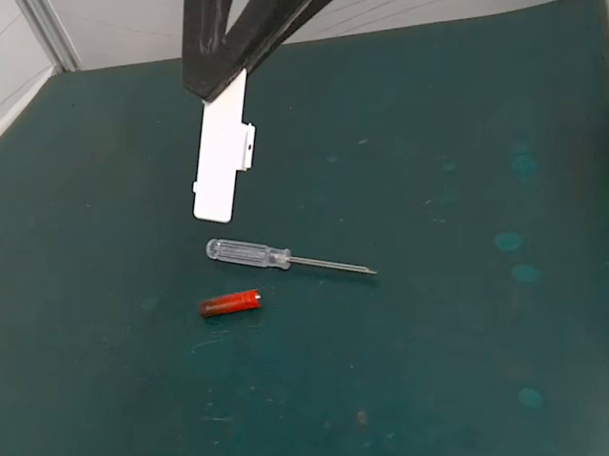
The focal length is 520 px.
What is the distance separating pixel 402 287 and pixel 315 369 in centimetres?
8.5

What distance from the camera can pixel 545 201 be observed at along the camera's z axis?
1.360ft

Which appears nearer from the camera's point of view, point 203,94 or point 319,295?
point 203,94

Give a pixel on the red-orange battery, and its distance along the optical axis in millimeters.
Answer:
(231, 301), 399 millimeters

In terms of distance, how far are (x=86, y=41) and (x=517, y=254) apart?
24.98 inches

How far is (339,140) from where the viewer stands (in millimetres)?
514

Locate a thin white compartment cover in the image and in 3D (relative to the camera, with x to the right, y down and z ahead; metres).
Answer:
[223,165], at (-0.030, -0.020, 0.183)

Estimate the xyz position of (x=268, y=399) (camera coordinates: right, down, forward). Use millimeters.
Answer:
(-26, 108, 348)

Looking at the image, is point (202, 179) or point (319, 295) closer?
point (202, 179)

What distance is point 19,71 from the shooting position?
748mm

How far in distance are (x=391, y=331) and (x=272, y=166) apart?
0.209 meters

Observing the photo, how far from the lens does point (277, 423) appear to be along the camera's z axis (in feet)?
1.098

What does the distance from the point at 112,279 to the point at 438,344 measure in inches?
11.02

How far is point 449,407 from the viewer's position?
324 mm

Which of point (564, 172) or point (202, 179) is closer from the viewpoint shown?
point (202, 179)

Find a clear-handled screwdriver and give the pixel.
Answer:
(281,258)

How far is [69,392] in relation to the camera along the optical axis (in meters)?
0.381

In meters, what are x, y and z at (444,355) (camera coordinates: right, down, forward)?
(0.086, 0.077, 0.347)

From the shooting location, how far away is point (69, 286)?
0.459 metres

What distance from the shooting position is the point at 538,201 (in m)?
0.414
